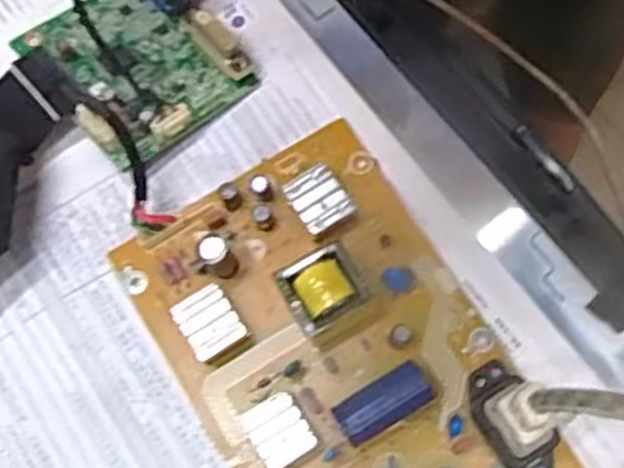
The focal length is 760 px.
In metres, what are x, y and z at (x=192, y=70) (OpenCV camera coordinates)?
(-0.050, -0.069, 0.346)

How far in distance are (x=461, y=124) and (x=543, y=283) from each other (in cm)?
7.9

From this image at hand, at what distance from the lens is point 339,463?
11.06 inches

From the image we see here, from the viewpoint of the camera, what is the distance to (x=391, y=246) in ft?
1.01

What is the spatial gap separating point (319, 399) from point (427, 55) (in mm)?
162

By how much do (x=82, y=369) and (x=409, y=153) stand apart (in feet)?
0.52

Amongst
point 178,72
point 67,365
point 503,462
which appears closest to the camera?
point 503,462

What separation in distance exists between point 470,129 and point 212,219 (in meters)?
0.12

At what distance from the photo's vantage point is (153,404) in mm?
300

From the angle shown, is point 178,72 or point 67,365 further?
point 178,72

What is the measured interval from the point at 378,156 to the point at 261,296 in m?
0.08

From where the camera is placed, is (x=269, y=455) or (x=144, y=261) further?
(x=144, y=261)

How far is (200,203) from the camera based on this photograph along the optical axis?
0.32 metres

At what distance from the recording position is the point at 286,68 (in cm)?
34.5

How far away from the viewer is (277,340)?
30.1 cm

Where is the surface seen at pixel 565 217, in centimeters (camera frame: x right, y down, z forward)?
(10.4, -0.7, 30.9)

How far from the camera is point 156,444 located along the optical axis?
29.4 cm

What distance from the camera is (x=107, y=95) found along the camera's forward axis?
33.8 cm

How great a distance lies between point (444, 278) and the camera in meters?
0.30

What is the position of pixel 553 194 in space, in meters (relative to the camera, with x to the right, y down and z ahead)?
(0.101, -0.016, 0.314)

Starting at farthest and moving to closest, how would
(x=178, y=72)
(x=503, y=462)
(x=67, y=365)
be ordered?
(x=178, y=72) → (x=67, y=365) → (x=503, y=462)

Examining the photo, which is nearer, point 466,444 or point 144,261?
point 466,444

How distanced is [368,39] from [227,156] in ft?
0.26
